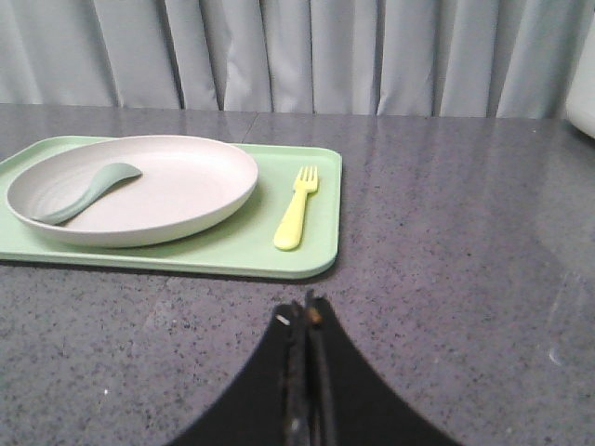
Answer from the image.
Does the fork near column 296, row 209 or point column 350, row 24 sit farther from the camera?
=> point column 350, row 24
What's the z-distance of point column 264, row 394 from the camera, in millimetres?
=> around 74 millimetres
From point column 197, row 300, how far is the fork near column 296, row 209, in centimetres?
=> around 14.1 centimetres
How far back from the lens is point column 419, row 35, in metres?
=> around 0.685 metres
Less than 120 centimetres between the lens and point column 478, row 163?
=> yep
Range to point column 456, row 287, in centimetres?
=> around 34.0 centimetres
